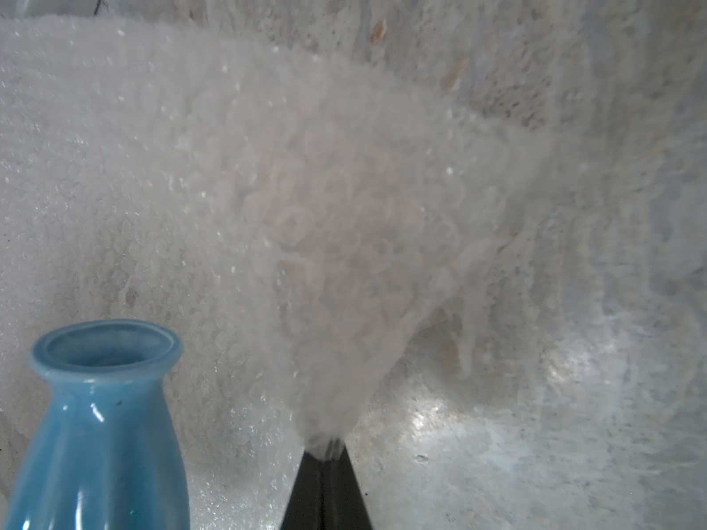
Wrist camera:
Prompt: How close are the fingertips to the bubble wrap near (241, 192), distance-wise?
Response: 97 mm.

